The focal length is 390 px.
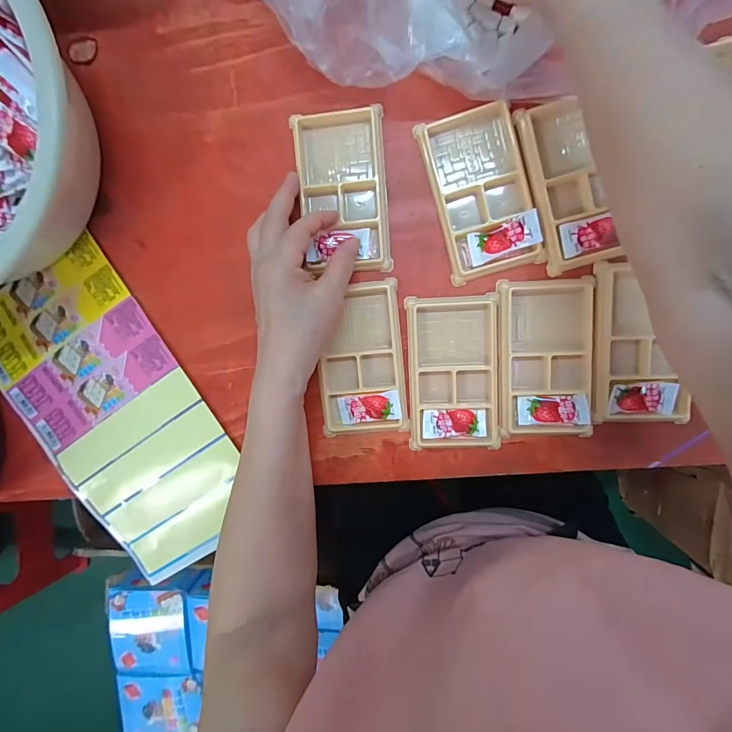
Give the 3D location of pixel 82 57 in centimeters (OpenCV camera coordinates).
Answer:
(-26.0, -28.3, 35.4)

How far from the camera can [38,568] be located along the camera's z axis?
3.208ft

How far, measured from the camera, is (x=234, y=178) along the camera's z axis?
1.174 feet

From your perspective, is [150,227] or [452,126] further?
[150,227]

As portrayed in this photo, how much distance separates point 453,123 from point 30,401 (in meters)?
0.479

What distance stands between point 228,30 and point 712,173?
38.2 cm

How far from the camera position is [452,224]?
0.338 meters

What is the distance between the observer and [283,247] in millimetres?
289

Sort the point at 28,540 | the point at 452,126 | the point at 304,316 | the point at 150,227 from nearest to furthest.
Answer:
1. the point at 304,316
2. the point at 452,126
3. the point at 150,227
4. the point at 28,540

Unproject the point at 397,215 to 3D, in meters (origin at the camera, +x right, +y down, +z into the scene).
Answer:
(0.028, -0.133, 0.342)

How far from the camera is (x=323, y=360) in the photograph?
35.2cm

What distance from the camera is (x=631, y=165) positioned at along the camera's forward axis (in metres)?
0.224

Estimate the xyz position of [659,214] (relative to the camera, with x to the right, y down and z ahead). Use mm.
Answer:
(165, -85, 217)

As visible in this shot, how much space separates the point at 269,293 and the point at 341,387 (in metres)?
0.111

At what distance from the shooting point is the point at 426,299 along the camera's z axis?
0.340 m

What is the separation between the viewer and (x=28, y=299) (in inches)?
14.92

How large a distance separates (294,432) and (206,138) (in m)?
0.276

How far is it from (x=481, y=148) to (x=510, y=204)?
5.4 centimetres

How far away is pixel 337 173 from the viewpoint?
0.344 m

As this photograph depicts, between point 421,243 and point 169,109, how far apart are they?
25.3cm

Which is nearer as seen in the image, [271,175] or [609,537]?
[271,175]

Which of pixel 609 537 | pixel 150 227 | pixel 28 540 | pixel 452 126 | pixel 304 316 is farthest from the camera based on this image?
pixel 28 540

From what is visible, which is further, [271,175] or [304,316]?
[271,175]
